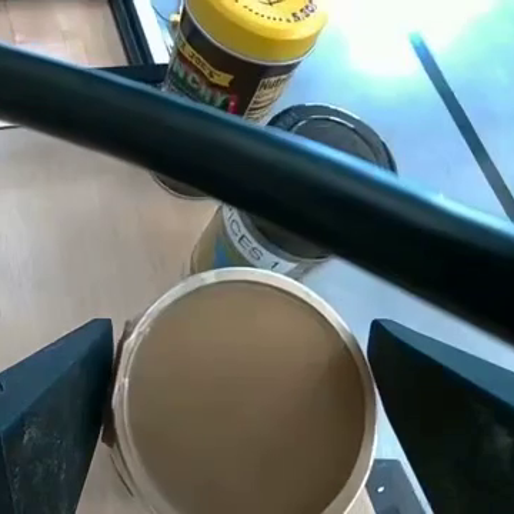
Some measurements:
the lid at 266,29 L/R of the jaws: right
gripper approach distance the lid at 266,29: 6.7 centimeters
